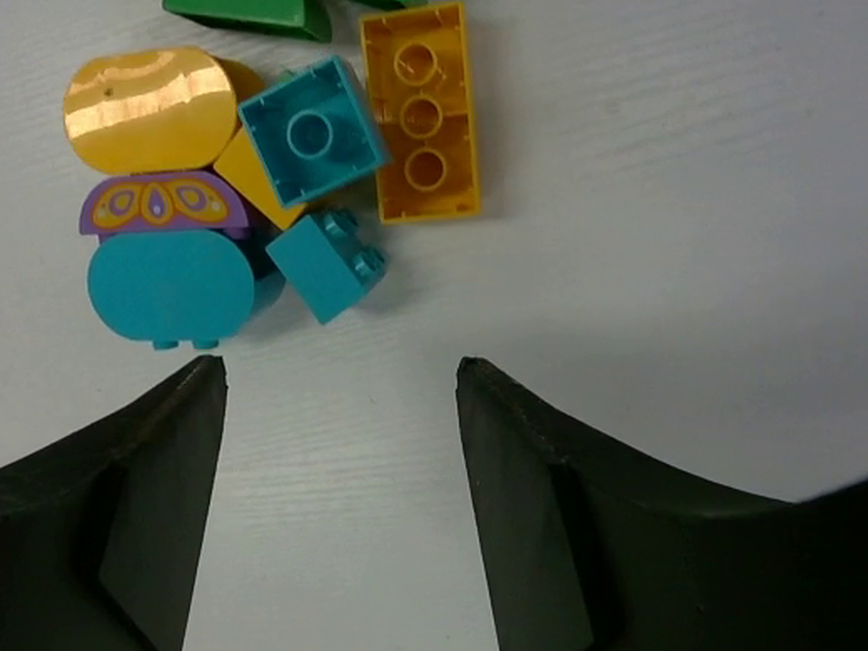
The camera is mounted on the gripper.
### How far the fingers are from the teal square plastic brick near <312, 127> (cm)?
7 centimetres

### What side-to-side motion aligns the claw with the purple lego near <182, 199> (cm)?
5 centimetres left

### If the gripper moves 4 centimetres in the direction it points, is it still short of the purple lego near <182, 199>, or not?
Yes

